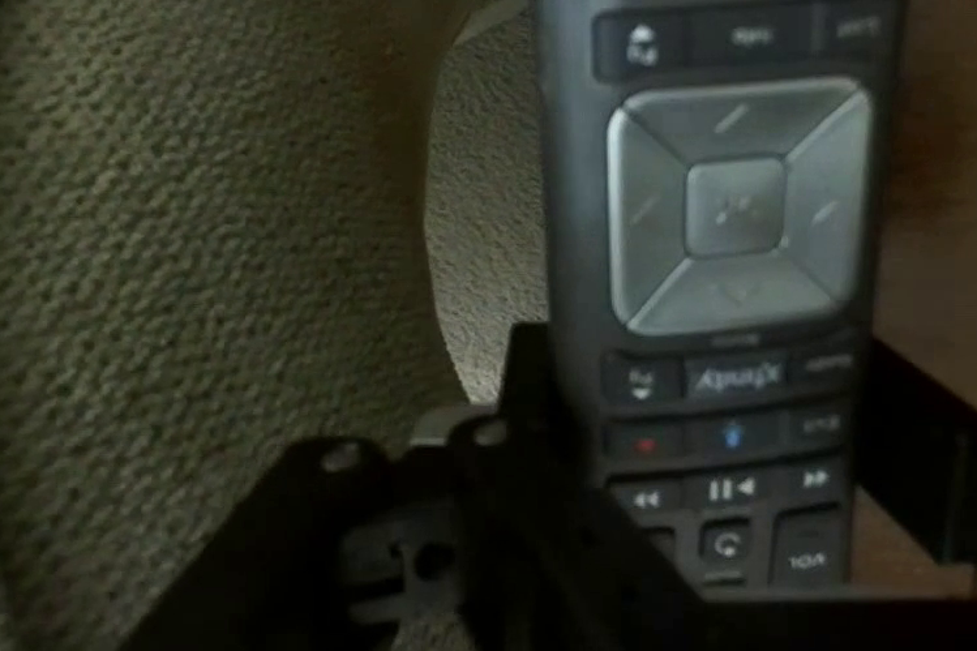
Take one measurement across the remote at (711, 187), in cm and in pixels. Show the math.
Physical size ≈ 4.5 cm
Edge pixels: (545, 187), (878, 187)
Size in pixels = 878 − 545 = 333 px
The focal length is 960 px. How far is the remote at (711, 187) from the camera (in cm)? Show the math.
Distance from the camera = focal length × physical size ÷ size in pixels = 960 × 4.5 ÷ 333 = 13.0 cm
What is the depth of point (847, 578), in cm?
15.4
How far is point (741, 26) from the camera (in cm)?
12.0
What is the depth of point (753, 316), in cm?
13.6
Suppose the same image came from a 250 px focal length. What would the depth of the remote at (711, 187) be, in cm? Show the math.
Distance from the camera = focal length × physical size ÷ size in pixels = 250 × 4.5 ÷ 333 = 3.4 cm
